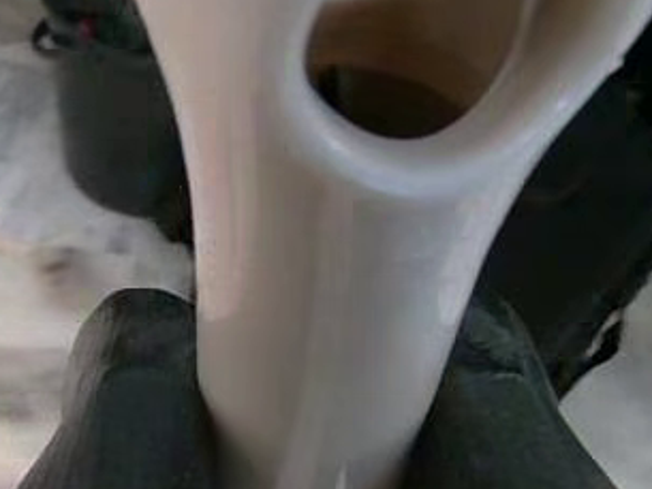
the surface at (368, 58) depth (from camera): 67 millimeters
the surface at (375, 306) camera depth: 63 millimeters
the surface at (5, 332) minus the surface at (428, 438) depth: 877 millimeters
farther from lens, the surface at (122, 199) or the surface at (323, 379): the surface at (122, 199)
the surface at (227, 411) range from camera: 73 millimeters
